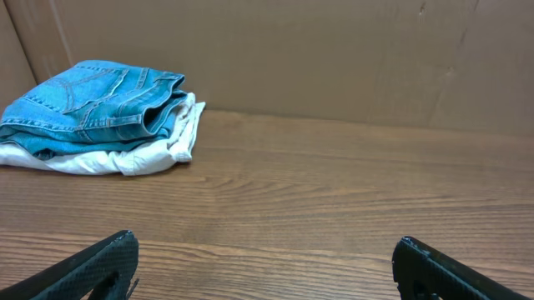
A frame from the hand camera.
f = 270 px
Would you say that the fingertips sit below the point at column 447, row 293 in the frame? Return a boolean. False.
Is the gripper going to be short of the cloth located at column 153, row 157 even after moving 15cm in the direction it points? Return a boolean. true
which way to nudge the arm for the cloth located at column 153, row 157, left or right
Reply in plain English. That's left.
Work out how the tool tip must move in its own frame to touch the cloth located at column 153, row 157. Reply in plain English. It's 16.0cm left, 10.2cm down and 26.2cm forward in the gripper's frame.
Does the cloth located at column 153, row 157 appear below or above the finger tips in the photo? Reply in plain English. In the photo, the cloth located at column 153, row 157 is above the finger tips.
